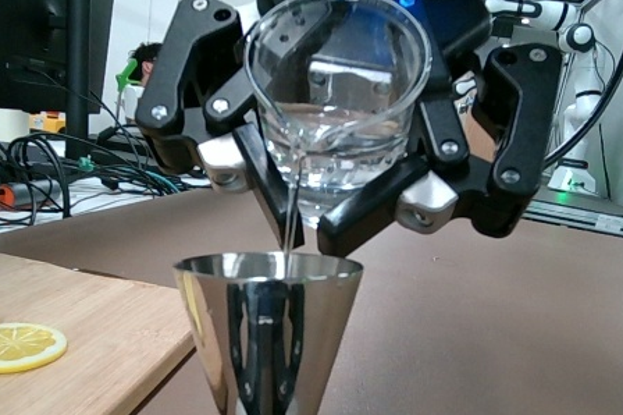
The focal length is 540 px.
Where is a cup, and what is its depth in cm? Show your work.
Pixel: (337, 59)
Edges: (262, 133), (430, 47)
Apparent size = sqrt((430 - 262)^2 + (133 - 47)^2) = 189 px
Physical size ≈ 6.3 cm
Depth = focal length * physical size / apparent size = 540 * 6.3 / 189 = 18.0 cm
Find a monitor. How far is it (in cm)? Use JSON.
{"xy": [7, 4], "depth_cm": 87.5}
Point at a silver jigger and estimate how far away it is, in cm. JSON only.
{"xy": [266, 320], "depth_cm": 10.6}
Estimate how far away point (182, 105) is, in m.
0.216
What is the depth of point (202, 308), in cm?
11.1
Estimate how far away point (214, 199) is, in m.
0.962
